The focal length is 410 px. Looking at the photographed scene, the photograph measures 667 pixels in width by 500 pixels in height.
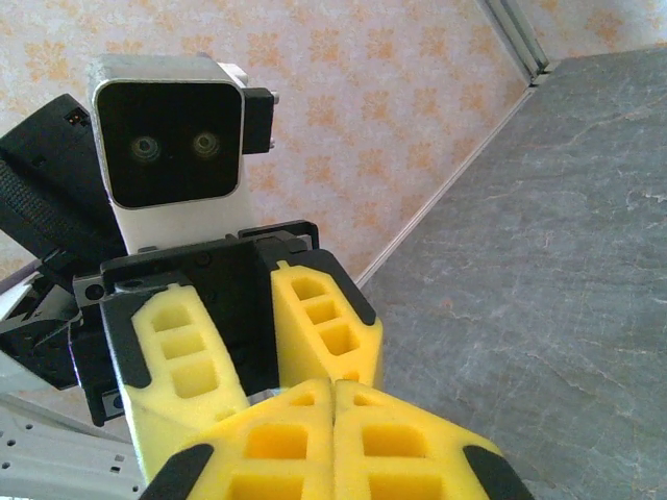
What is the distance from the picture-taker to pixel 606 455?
1.006 ft

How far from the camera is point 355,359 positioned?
0.114 metres

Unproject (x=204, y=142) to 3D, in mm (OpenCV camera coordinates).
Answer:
(-45, -35, 136)

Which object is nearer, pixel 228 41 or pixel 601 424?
pixel 601 424

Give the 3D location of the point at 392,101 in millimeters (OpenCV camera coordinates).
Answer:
(92, -245, 686)

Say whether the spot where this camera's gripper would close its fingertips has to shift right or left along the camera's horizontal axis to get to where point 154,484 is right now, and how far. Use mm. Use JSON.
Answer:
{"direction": "left", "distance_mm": 25}

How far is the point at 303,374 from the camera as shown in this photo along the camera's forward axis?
12.6cm

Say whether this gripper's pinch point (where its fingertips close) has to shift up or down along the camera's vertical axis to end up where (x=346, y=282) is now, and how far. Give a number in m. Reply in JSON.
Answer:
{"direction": "up", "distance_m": 0.023}

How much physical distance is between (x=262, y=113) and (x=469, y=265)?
1.445 feet

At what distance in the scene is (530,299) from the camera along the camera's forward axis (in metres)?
0.434

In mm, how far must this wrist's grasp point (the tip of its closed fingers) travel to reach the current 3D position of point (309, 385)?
12

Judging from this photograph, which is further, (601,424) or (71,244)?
(601,424)

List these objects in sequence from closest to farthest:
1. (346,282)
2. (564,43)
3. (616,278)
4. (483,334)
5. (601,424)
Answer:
(346,282) < (601,424) < (616,278) < (483,334) < (564,43)

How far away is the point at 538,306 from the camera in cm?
42.2

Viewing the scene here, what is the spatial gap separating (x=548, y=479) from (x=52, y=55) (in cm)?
72.0

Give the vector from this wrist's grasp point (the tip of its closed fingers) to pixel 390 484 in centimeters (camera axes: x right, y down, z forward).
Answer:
(0.7, -0.1, -3.5)

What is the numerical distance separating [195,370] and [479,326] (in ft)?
1.345

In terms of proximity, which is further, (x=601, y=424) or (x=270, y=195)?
(x=270, y=195)

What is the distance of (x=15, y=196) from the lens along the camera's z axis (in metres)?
0.178

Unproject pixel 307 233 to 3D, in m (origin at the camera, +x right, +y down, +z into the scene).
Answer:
(-0.013, -0.006, 0.183)

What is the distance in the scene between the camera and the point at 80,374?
0.458 feet

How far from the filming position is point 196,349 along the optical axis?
11.2cm

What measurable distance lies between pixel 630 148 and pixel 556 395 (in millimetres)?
299

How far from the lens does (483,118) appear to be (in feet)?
2.454

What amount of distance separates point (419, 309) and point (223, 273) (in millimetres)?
425

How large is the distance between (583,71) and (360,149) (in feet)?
1.164

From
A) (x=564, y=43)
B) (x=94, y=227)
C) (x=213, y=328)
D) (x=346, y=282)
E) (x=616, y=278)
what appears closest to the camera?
(x=213, y=328)
